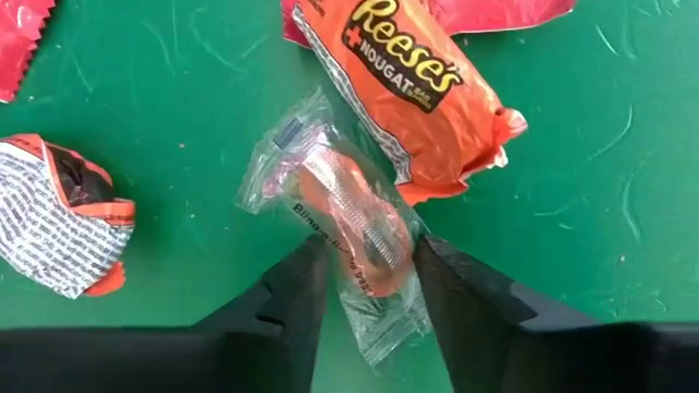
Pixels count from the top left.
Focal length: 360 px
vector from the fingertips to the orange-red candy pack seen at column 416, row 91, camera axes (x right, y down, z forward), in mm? (6, -44, -24)
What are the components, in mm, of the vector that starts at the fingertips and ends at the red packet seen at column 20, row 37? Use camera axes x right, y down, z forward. (-122, -73, 11)
